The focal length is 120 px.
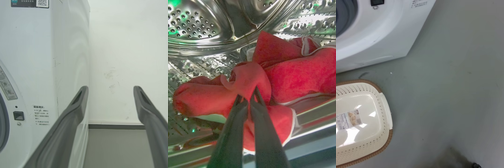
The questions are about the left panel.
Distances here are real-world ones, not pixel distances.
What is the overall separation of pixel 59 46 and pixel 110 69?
25.43 inches

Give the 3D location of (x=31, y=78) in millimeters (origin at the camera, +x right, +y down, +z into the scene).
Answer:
(-99, -12, 248)

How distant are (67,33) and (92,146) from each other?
77.0 centimetres

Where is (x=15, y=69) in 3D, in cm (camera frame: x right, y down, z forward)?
(-12.8, -2.8, 24.9)

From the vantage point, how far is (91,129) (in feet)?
3.238

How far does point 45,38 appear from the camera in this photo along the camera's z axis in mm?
222

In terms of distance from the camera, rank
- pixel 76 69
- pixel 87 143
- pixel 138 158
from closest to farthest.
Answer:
1. pixel 76 69
2. pixel 138 158
3. pixel 87 143

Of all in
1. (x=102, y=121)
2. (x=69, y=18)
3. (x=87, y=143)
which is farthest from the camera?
(x=102, y=121)

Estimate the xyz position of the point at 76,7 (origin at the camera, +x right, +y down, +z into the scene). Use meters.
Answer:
(-0.024, -0.232, 0.352)

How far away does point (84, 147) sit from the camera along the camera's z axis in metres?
0.680

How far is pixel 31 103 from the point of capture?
26.5 centimetres

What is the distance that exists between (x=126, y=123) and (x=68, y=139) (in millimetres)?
966

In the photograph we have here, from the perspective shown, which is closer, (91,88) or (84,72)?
(84,72)

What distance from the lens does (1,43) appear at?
24.0cm

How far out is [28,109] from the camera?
269 mm

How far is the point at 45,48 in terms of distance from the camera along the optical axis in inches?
8.93

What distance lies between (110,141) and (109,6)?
95.4cm

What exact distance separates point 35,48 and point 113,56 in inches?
26.56

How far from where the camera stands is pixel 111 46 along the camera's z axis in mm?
804

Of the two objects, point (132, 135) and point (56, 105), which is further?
point (132, 135)

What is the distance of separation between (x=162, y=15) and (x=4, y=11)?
875mm

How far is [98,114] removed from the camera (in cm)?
96.6

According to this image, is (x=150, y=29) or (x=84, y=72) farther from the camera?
(x=150, y=29)
